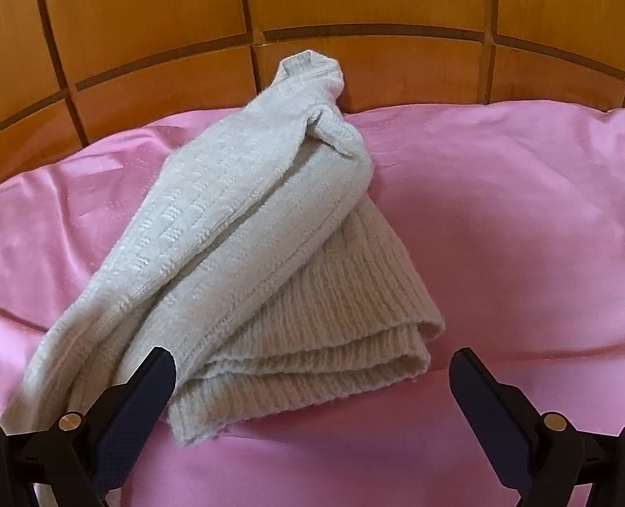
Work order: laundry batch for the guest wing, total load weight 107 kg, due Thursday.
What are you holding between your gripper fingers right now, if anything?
Nothing, the gripper is open

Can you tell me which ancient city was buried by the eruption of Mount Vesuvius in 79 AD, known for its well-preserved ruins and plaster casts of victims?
Pompeii

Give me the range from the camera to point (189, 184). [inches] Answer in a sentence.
Along the camera's viewing axis, point (189, 184) is 12.0 inches out.

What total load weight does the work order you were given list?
The work order lists a total load weight of 107 kg.

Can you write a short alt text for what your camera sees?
A cream knitted garment lies loosely folded on pink fabric in front of a brown panelled surface, with two dark gripper fingers in the foreground.

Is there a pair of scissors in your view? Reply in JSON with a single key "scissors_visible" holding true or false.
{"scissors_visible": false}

